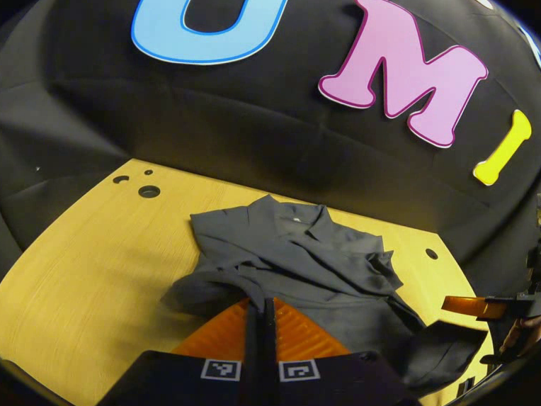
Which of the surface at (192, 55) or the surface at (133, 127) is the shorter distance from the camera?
the surface at (192, 55)
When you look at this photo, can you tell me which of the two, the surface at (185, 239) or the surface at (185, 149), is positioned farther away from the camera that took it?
the surface at (185, 149)
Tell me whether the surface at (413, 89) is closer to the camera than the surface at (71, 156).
yes
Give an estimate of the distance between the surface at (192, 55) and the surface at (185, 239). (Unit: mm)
384 millimetres
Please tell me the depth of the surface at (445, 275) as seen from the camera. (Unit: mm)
450 millimetres
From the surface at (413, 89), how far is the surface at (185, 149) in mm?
515 millimetres
